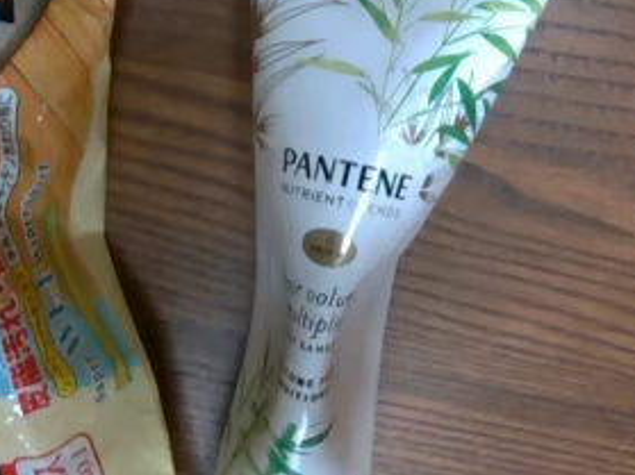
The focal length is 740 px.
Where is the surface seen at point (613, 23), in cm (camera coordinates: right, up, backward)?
(8.2, 5.9, -19.6)

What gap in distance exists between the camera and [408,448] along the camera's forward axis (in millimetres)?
240

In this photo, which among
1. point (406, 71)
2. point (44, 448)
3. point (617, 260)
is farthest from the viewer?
point (617, 260)

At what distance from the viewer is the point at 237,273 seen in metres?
0.219

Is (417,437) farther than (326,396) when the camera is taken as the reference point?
Yes

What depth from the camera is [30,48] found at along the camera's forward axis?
163mm

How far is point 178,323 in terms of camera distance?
22.4 cm

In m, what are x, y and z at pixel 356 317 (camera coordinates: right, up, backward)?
(0.010, -0.019, -0.177)

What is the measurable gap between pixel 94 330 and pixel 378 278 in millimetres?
78

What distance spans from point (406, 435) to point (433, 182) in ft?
0.339

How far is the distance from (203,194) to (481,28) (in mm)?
91

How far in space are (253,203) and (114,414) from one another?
2.71 inches

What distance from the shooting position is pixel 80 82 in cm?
17.6

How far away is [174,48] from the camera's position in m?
0.198

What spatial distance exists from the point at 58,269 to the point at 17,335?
19 millimetres

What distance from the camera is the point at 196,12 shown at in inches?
7.70

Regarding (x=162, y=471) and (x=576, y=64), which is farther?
(x=162, y=471)

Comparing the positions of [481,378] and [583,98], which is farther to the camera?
[481,378]

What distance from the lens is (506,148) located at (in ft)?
0.681

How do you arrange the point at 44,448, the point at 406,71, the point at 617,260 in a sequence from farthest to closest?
the point at 617,260, the point at 44,448, the point at 406,71

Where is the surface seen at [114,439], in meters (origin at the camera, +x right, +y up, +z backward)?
(-0.054, -0.055, -0.207)

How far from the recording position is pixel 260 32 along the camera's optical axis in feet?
0.555

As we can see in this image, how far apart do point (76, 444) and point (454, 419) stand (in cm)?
11.3
